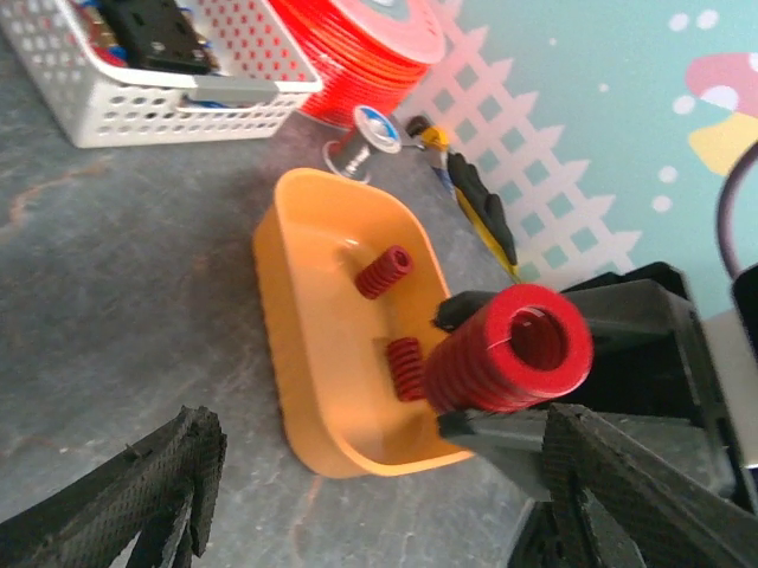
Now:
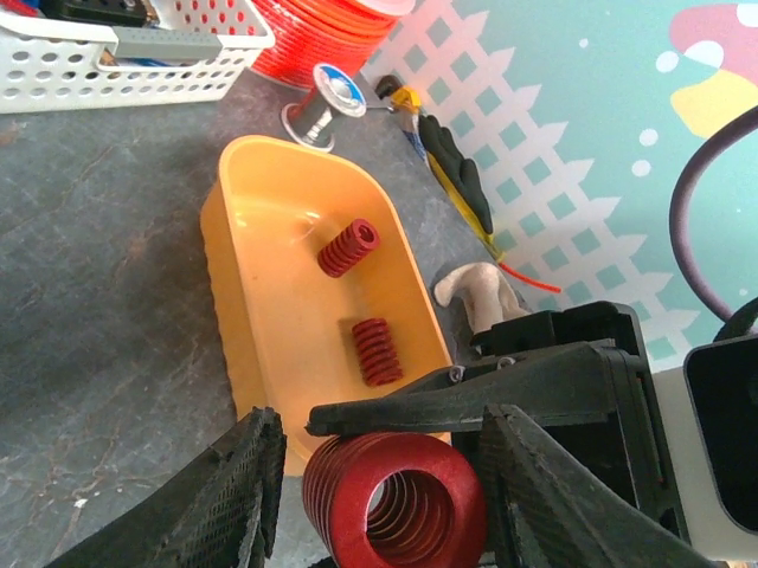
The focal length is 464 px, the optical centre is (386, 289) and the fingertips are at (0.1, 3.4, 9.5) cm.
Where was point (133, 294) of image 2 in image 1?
[195, 305]
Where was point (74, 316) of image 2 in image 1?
[146, 322]
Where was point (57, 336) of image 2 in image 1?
[133, 339]
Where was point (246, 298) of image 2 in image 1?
[298, 312]
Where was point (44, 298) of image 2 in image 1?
[123, 306]
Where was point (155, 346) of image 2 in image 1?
[214, 352]
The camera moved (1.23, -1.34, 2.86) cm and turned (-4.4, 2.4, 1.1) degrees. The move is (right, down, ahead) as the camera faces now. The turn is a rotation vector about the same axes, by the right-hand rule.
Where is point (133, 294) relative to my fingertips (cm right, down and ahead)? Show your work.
Match in image 1: (195, 305)
Lens distortion: small
Without the rotation = (195, 305) rotated by (4.4, -2.4, -1.1) degrees = (172, 273)
Parallax in x = 172 - 133 = 39 px
Pixels from centre = 172 - 386 = -214 px
Depth = (focal length × move right - pixels from centre × move ahead) / parallax = (464 × 1.23 - (-214) × 2.86) / 39 = (570.72 - (-612.04)) / 39 = 1182.76 / 39 = 30.3 cm
Right of the camera ≈ -16.7 cm
Down from the camera ≈ 0.3 cm
Offset = (right, down, depth) - fingertips = (-16.7, 0.3, 30.3) - (0.1, 3.4, 9.5) = (-16.8, -3.1, 20.8) cm
Between the fingers? no
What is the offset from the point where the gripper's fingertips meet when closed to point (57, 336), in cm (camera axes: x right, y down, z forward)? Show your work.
Match in image 1: (133, 339)
Lens distortion: small
Without the rotation = (133, 339) rotated by (4.4, -2.4, -1.1) degrees = (109, 309)
Parallax in x = 109 - 57 = 52 px
Pixels from centre = 109 - 386 = -277 px
Depth = (focal length × move right - pixels from centre × move ahead) / parallax = (464 × 1.23 - (-277) × 2.86) / 52 = (570.72 - (-792.22)) / 52 = 1362.94 / 52 = 26.2 cm
Right of the camera ≈ -18.9 cm
Down from the camera ≈ 2.7 cm
Offset = (right, down, depth) - fingertips = (-18.9, 2.7, 26.2) - (0.1, 3.4, 9.5) = (-19.0, -0.7, 16.7) cm
Between the fingers? no
